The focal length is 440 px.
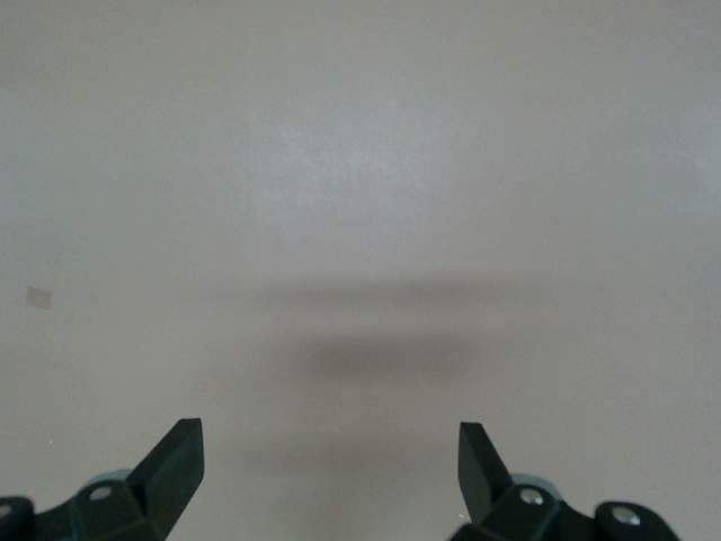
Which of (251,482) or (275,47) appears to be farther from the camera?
(251,482)

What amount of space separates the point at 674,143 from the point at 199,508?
777mm

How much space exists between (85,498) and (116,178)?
20.50 inches

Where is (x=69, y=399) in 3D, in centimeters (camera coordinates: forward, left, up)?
(56.7, 38.6, -16.7)

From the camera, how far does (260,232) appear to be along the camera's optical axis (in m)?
0.543

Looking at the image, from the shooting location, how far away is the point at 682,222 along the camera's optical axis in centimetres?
54.8

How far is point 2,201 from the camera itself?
535mm

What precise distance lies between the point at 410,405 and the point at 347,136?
35.1 cm

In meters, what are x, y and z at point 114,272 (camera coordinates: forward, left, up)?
(0.547, 0.315, 0.000)

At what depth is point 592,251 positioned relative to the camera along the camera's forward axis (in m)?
0.551

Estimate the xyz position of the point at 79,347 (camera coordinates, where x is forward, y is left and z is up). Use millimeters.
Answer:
(559, 367, -98)

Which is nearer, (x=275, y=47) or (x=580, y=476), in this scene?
(x=275, y=47)

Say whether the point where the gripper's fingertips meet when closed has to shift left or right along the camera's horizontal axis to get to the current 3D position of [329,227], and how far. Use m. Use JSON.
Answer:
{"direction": "left", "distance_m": 0.031}

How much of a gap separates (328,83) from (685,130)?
1.455ft

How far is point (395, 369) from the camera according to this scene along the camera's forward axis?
0.566m

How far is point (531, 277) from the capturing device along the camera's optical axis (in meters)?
0.554

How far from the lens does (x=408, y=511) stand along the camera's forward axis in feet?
1.938

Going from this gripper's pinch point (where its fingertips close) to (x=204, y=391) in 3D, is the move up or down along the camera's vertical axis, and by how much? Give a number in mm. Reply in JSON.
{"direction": "down", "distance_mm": 96}

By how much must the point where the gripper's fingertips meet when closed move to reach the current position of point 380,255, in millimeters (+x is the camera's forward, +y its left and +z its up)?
(385, -32, 81)

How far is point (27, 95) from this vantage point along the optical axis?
0.520 meters

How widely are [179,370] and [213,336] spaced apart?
6.4 centimetres

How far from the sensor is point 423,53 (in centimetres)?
51.9

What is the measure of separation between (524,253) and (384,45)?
1.003 feet

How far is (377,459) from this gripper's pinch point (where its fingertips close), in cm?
46.0
